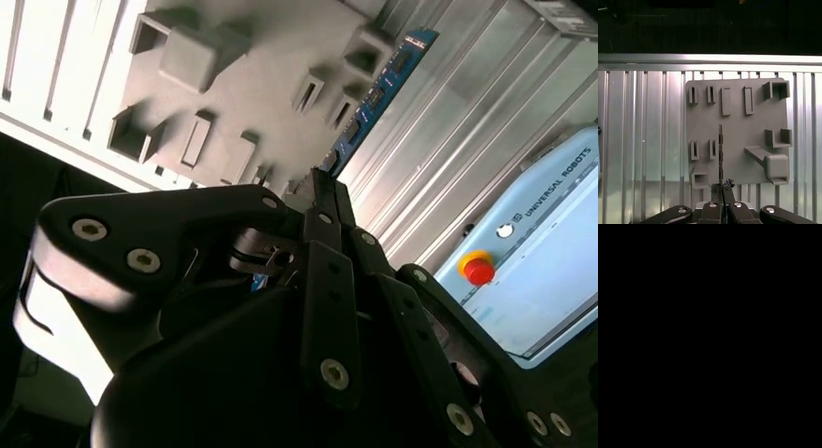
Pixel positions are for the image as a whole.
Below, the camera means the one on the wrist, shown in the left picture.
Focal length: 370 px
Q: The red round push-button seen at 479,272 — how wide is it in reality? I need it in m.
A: 0.035
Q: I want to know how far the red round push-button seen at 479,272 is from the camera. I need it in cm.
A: 38.5
